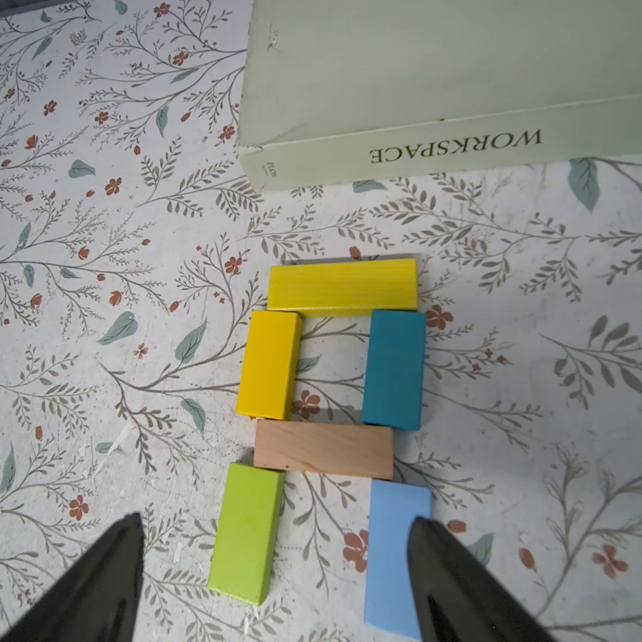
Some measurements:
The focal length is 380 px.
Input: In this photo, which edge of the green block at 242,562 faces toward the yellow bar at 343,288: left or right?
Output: right
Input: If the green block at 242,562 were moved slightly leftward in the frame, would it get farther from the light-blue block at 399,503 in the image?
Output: yes
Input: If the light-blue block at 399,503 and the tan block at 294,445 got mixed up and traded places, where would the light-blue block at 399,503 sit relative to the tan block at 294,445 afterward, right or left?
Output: left
